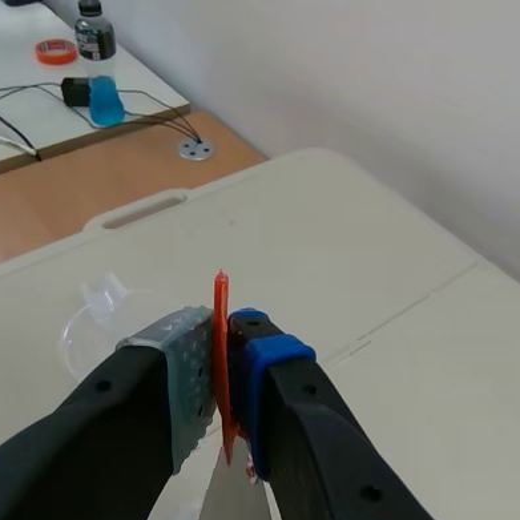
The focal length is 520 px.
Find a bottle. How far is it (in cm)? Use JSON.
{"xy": [95, 32], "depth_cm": 92.0}
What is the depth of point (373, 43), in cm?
72.4
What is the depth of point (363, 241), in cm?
58.1
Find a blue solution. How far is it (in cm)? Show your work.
Position in the image: (107, 107)
Opposite edges: (107, 76), (107, 125)
Size in the image = 125 - 76 = 49 px
Physical size ~ 9.3 cm
Depth = focal length * physical size / size in the image = 520 * 9.3 / 49 = 98.7 cm
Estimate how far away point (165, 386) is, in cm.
10.2
